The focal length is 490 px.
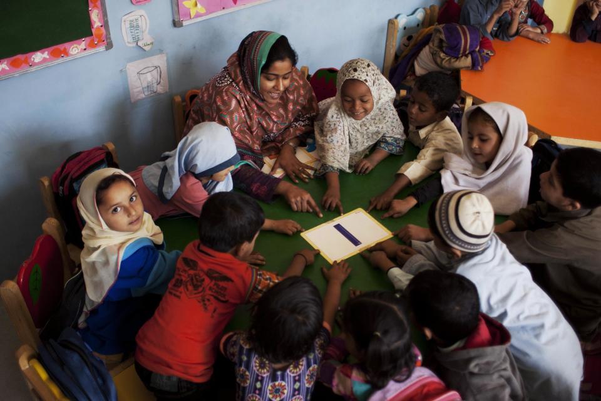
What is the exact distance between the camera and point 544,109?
2.80 meters

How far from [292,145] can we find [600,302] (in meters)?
1.44

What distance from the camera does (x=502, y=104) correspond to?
2.03 metres

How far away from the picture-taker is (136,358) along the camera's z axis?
145 centimetres

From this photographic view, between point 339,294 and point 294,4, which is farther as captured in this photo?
point 294,4

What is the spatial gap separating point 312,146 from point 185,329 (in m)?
1.27

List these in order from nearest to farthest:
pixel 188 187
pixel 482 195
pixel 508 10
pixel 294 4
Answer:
1. pixel 482 195
2. pixel 188 187
3. pixel 294 4
4. pixel 508 10

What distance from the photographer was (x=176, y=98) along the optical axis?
2.47 m

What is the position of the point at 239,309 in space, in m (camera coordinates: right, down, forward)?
(-0.19, 0.34, 1.55)

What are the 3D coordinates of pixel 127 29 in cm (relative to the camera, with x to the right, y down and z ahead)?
(-79, -78, 224)

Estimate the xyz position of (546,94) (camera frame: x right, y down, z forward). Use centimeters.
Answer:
(149, -64, 296)

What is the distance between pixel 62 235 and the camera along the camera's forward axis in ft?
5.51

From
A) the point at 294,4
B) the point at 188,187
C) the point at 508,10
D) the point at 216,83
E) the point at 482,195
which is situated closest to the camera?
the point at 482,195

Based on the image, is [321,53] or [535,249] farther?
[321,53]

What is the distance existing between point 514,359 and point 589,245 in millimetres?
506

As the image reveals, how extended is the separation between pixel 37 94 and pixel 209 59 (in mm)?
920

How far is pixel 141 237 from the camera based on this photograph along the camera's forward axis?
5.22ft

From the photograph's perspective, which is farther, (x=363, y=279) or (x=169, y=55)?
(x=169, y=55)

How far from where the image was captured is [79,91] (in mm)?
2232

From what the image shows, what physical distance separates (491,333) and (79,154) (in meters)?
1.62

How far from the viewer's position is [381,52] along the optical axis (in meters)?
3.78

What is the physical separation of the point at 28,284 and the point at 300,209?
974 mm

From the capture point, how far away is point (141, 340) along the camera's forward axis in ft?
4.79
